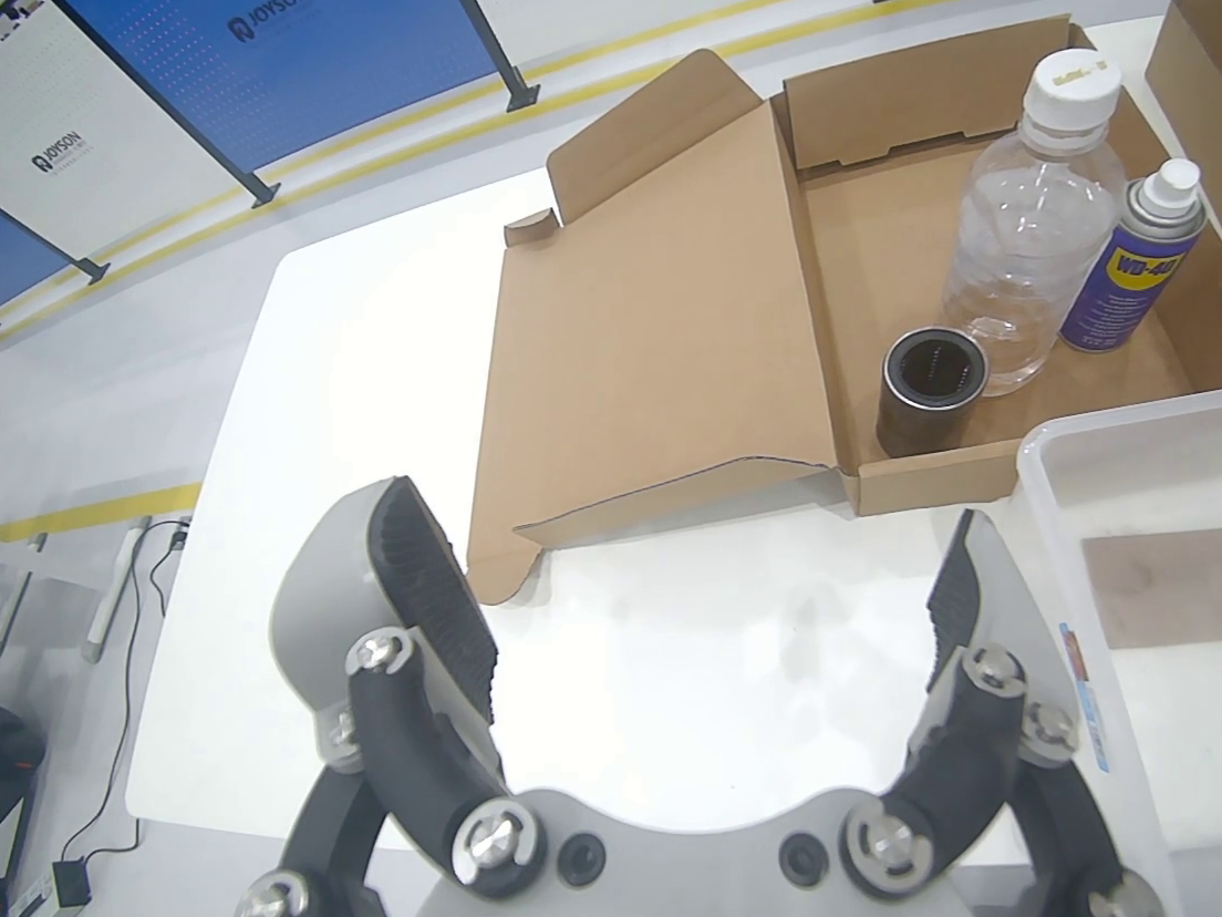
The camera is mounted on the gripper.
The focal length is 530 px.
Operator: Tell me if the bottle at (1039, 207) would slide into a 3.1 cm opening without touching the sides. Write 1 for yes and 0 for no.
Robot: 0
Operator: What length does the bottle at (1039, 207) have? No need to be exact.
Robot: 13 cm.
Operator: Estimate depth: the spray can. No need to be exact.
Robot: 23 cm.
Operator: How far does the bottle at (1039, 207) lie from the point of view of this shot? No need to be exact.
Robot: 21 cm.
